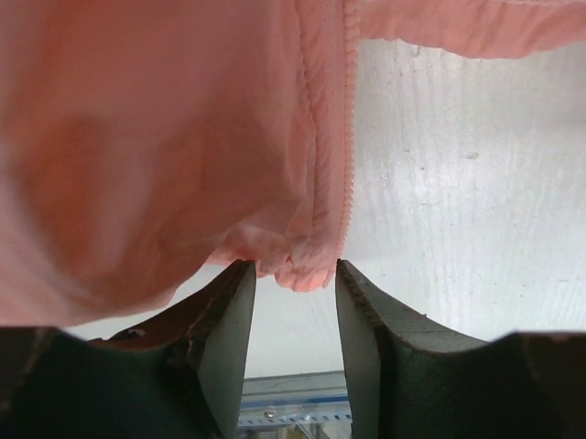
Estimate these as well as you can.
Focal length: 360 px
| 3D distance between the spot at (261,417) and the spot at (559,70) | 34.8 cm |
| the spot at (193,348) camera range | 6.5 cm |
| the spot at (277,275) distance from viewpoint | 16.5 cm |
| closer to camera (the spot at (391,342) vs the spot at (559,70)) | the spot at (391,342) |
